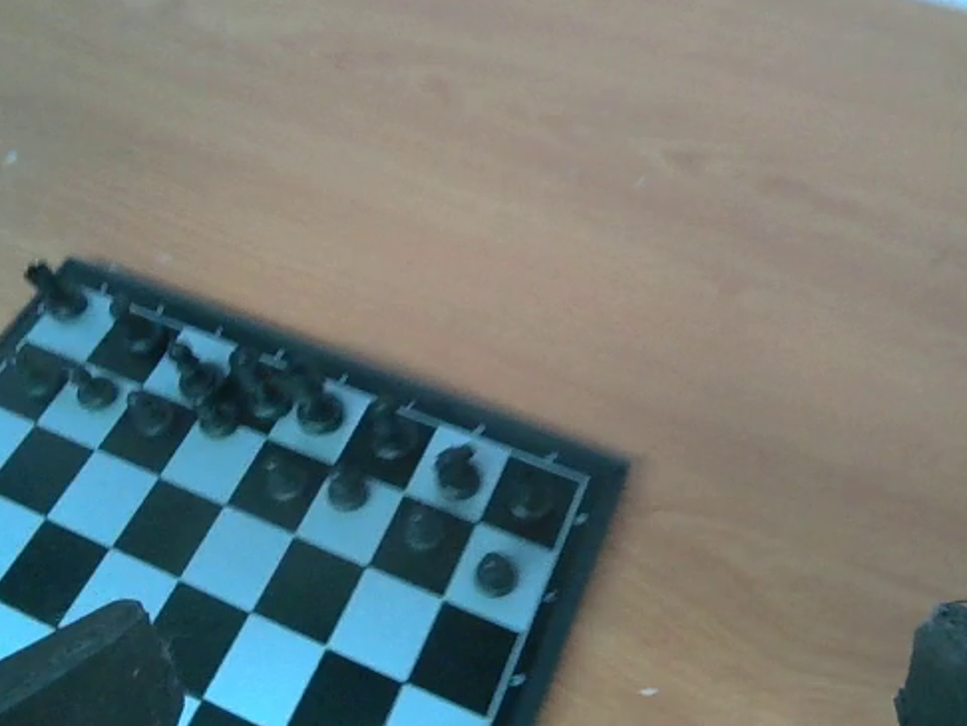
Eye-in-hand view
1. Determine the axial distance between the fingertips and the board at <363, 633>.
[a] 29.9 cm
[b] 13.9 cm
[b]
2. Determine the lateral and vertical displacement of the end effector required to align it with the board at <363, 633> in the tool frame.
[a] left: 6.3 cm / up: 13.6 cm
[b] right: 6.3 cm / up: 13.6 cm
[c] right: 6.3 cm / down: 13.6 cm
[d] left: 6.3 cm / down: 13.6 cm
[d]
